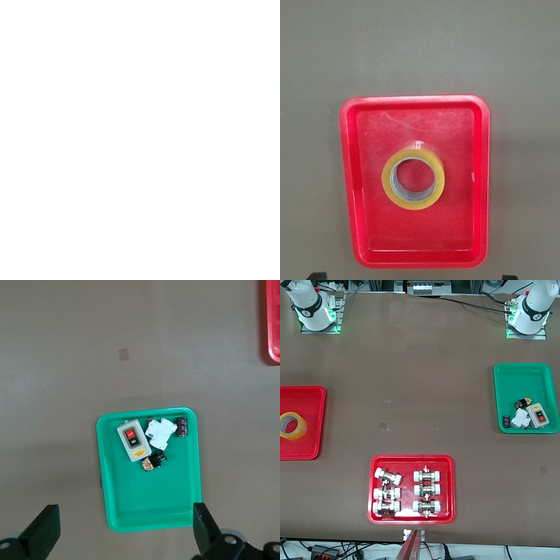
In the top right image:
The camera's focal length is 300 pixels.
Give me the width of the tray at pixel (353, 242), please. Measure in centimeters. My estimate is 26.8 centimeters.
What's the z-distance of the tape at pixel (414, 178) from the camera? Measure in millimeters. Around 575 millimeters.
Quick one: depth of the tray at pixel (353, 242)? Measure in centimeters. I'd say 58.4 centimeters.
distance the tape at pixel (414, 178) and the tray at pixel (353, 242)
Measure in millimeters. Straight line: 174 millimeters.
